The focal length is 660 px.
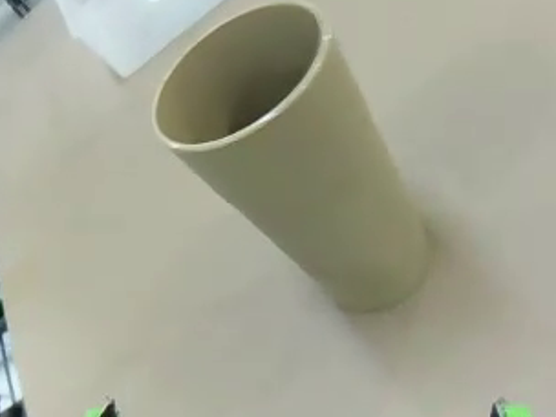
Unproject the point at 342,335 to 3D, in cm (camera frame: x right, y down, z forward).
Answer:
(3.5, 7.0, 36.0)

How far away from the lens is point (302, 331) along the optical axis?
0.374 meters

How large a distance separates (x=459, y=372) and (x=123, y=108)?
1.415 feet

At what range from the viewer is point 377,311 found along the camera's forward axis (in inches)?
14.10

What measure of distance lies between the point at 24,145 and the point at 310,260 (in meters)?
0.484

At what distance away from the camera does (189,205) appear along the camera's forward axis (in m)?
0.490

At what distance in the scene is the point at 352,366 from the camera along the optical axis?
1.135 feet

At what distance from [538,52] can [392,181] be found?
0.593 ft

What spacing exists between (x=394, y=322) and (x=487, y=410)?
0.074 m

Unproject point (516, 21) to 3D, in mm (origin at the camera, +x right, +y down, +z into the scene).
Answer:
(167, -133, 436)

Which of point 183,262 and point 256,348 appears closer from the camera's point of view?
point 256,348

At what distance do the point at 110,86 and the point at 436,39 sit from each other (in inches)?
13.85

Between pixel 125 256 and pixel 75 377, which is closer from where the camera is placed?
pixel 75 377

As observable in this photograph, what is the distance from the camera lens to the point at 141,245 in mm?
490

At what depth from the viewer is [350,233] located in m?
0.301

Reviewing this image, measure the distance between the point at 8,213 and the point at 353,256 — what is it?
17.15 inches

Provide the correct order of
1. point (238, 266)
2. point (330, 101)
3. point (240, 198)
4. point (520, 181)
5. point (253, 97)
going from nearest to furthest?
point (330, 101)
point (240, 198)
point (253, 97)
point (520, 181)
point (238, 266)

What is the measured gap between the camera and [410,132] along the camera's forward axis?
16.68 inches

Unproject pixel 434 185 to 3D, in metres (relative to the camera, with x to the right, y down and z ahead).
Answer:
(0.093, -0.014, 0.389)

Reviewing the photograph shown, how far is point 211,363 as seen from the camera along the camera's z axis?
1.291 ft

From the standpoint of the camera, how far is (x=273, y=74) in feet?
1.048

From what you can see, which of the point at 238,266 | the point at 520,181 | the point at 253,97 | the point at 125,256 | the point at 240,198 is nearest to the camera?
the point at 240,198

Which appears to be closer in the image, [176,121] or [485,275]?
[176,121]
